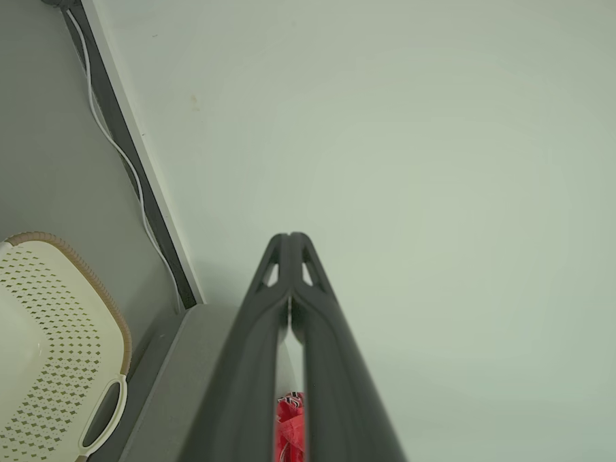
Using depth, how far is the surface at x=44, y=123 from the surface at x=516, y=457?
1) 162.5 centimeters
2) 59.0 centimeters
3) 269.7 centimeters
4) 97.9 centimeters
1
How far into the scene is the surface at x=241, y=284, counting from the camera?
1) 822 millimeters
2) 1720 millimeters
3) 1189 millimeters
1
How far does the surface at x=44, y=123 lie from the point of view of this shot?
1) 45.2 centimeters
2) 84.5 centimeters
1
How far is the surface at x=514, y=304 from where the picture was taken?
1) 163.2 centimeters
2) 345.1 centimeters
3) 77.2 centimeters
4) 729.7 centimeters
3
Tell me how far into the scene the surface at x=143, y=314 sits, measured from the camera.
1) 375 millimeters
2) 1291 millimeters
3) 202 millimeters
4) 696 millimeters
4
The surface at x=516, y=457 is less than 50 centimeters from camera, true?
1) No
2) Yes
1
